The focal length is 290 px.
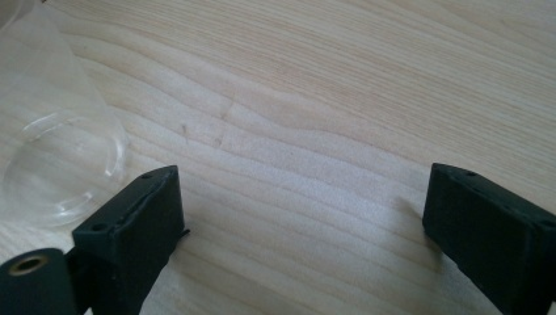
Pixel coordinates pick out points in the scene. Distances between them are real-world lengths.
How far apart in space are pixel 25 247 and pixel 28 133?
0.050 m

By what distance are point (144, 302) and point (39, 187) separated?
0.062m

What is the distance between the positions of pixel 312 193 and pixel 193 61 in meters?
0.087

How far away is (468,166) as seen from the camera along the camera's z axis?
11.0 centimetres

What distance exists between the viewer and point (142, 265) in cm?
6.4

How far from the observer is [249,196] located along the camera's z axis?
0.104 metres

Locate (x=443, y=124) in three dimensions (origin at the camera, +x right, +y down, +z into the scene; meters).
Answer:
(0.070, -0.014, 0.120)

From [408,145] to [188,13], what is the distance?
0.131 metres

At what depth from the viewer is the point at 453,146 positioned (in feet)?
0.376

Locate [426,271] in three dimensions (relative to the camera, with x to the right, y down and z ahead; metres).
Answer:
(0.049, 0.037, 0.092)

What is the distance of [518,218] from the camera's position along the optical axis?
0.187ft

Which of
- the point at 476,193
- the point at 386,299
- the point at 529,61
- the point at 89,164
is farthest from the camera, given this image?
the point at 529,61

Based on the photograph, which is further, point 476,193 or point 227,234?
point 227,234

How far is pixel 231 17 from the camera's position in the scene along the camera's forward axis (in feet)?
0.502

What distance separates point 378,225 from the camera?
99mm

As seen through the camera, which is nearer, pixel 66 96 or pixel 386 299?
pixel 386 299

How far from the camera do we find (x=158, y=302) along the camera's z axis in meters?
0.088
